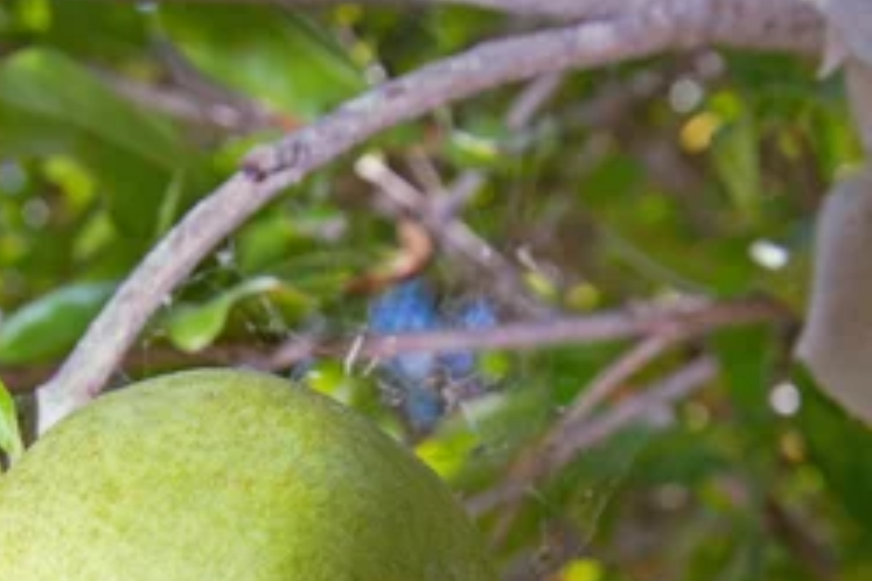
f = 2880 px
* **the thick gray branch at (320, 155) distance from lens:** 40.2 centimeters
